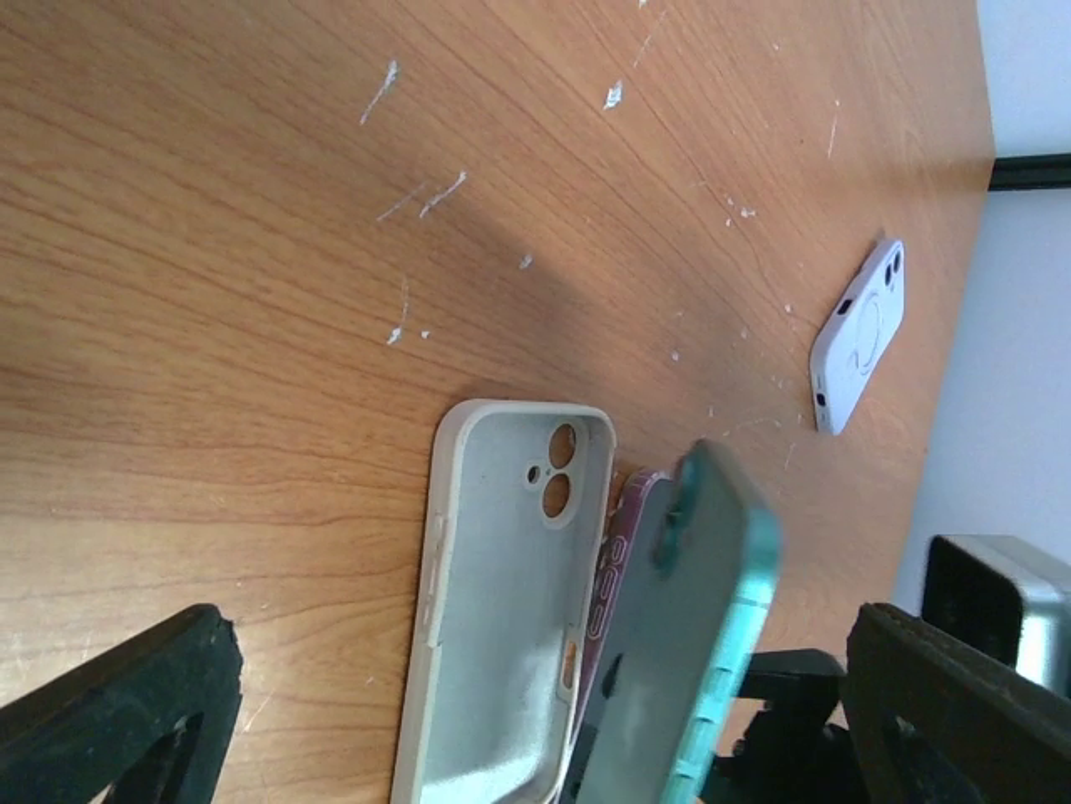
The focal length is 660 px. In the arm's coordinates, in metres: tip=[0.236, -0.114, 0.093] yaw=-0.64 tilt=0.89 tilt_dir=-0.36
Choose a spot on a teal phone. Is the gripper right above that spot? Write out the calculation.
Teal phone: at (690, 649)
Where the gripper would land: (253, 504)
Offset right in the picture ≈ 0.054 m
Offset up in the picture ≈ -0.029 m
Picture right, in the arm's axes = (cos(yaw), sin(yaw)) = (cos(-0.64), sin(-0.64)) = (0.802, -0.597)
Picture up, in the arm's axes = (-sin(yaw), cos(yaw)) = (0.597, 0.802)
Move = offset right × picture right + offset up × picture up = 0.054 × (0.802, -0.597) + (-0.029) × (0.597, 0.802) = (0.026, -0.055) m
Target = tip + move = (0.236, -0.114) + (0.026, -0.055) = (0.262, -0.169) m
Distance to move = √(0.026² + (-0.055)²) = 0.061 m
Lined up (within 0.02 m)? 0.061 ≥ 0.02, so no
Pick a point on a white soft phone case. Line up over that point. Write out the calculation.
White soft phone case: at (860, 327)
Where the gripper would land: (253, 504)
Offset right in the picture ≈ 0.412 m
Offset up in the picture ≈ 0.008 m
Picture right, in the arm's axes = (cos(yaw), sin(yaw)) = (cos(-0.64), sin(-0.64)) = (0.802, -0.597)
Picture up, in the arm's axes = (-sin(yaw), cos(yaw)) = (0.597, 0.802)
Move = offset right × picture right + offset up × picture up = 0.412 × (0.802, -0.597) + 0.008 × (0.597, 0.802) = (0.335, -0.240) m
Target = tip + move = (0.236, -0.114) + (0.335, -0.240) = (0.571, -0.354) m
Distance to move = √(0.335² + (-0.240)²) = 0.412 m
Already lined up (within 0.02 m)? 0.412 ≥ 0.02, so no
